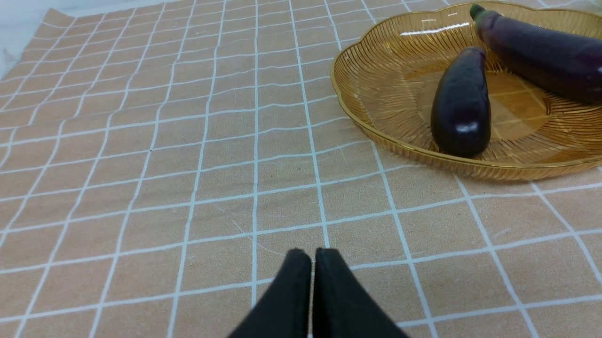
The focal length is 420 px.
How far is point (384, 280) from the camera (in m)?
0.243
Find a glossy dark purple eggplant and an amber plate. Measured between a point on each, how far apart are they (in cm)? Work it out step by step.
Glossy dark purple eggplant: pixel (552, 57), depth ~ 33.2 cm
Amber plate: pixel (387, 71), depth ~ 40.0 cm
Offset across the image ~ 11.5 cm
Depth offset = 40.0 - 33.2 = 6.8 cm
Distance = sqrt(offset across the image**2 + depth offset**2) = sqrt(11.5**2 + 6.8**2) = 13.4 cm
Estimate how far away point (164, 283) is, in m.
0.266
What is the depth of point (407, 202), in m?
0.284
